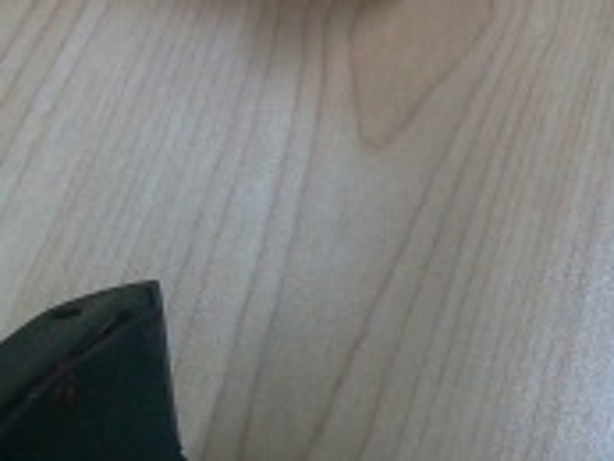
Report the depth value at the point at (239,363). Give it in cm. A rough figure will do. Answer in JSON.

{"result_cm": 11}

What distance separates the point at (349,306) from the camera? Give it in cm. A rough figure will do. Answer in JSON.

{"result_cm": 11}

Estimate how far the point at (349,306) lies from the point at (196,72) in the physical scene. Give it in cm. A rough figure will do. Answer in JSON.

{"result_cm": 5}

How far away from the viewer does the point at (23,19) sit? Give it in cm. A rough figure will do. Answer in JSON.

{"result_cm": 14}

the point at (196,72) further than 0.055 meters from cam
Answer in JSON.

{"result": true}

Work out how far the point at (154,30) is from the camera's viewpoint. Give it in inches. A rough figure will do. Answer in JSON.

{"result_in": 6}

